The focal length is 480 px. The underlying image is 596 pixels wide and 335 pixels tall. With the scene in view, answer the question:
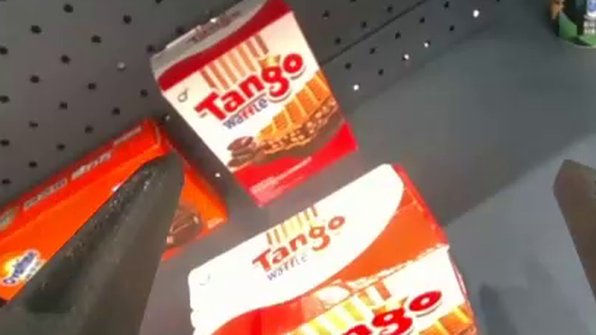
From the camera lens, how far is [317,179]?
1.318ft

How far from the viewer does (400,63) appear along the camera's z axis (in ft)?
1.412

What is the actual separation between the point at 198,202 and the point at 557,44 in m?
0.322

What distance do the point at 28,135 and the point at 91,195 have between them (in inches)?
2.49

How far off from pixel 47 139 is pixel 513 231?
335mm

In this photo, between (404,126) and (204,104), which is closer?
(204,104)

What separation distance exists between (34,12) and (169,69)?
0.087 m

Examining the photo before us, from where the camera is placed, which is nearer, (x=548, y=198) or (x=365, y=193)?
(x=365, y=193)

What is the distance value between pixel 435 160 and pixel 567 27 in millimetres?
150

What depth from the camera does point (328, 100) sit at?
1.204 feet

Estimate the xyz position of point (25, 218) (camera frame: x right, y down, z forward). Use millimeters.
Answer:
(-194, 37, 355)

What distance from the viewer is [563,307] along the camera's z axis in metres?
0.259

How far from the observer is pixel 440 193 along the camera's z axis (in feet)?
1.119

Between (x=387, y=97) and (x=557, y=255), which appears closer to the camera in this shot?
(x=557, y=255)

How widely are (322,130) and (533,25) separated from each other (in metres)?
0.210

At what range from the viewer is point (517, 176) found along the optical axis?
0.325 m

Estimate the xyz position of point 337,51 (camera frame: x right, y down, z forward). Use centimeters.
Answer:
(3.4, -9.6, 40.6)

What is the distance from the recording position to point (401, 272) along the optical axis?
0.165m

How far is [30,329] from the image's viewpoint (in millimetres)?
74

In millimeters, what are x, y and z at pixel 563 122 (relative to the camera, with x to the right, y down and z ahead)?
(193, -33, 339)

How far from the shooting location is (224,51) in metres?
0.317

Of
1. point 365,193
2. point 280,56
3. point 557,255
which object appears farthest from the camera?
point 280,56

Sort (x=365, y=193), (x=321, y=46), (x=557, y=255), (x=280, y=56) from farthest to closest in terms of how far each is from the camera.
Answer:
(x=321, y=46)
(x=280, y=56)
(x=557, y=255)
(x=365, y=193)
